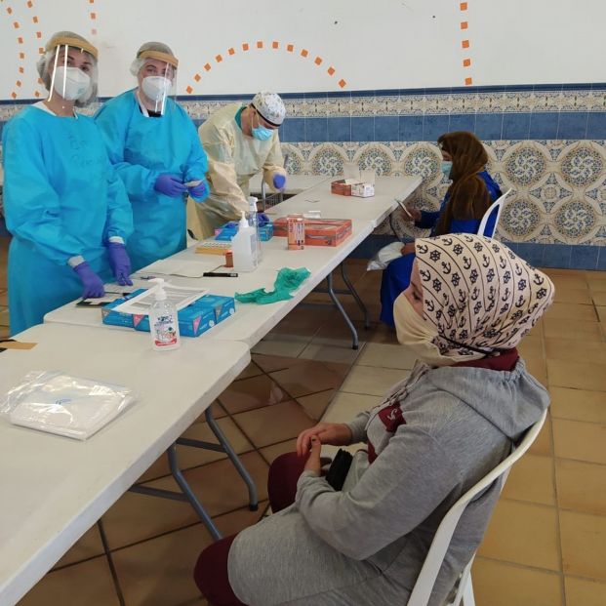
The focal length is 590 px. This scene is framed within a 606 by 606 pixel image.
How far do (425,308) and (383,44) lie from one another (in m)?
3.73

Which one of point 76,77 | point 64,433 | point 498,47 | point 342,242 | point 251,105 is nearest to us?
point 64,433

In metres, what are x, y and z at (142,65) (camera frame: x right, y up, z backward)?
(-0.68, 1.01, -2.52)

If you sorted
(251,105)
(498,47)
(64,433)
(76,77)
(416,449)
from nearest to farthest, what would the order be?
(416,449)
(64,433)
(76,77)
(251,105)
(498,47)

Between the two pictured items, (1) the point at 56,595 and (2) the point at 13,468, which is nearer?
(2) the point at 13,468

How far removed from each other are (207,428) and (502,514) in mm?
1222

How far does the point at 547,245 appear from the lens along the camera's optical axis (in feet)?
14.3

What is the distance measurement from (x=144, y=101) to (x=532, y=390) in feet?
7.03

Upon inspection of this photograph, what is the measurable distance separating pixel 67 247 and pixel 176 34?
3444 mm

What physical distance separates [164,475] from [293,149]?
322 cm

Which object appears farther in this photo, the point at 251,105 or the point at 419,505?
the point at 251,105

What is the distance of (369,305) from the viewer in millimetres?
3928

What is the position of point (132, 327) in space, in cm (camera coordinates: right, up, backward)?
(-48, -7, -166)

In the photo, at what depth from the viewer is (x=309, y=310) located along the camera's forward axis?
155 inches

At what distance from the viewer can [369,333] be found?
3.50 metres

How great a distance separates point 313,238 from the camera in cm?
251

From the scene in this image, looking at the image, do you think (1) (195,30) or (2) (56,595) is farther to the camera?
(1) (195,30)

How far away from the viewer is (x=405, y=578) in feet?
3.38

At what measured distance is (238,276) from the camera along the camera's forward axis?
2092 millimetres

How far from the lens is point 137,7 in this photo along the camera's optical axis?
482cm

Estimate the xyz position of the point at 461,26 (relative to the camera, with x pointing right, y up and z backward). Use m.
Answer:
(1.08, 1.89, -4.03)

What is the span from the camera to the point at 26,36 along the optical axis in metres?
5.29

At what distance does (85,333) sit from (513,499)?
1517 millimetres
